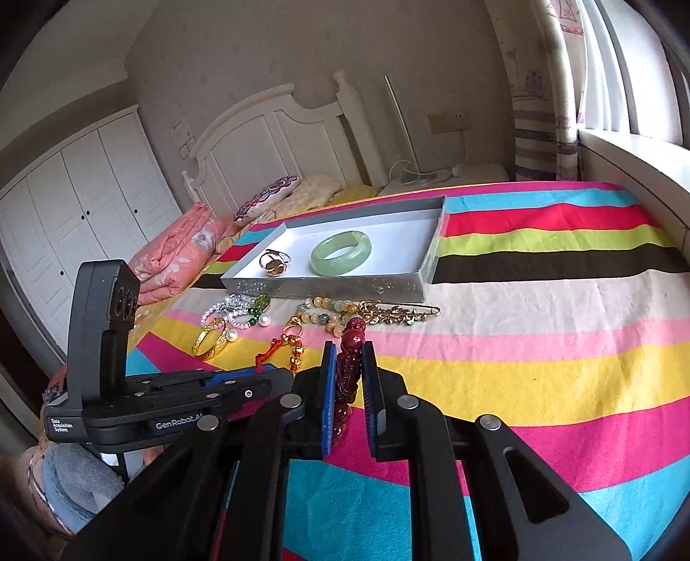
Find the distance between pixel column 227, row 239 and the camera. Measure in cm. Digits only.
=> 118.6
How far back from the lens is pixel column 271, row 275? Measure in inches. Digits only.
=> 13.9
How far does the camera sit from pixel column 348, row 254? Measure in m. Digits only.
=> 0.295
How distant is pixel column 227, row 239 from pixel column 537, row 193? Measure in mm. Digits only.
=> 1239
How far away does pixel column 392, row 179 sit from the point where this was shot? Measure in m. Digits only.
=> 1.113
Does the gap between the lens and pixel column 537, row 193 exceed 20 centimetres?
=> yes
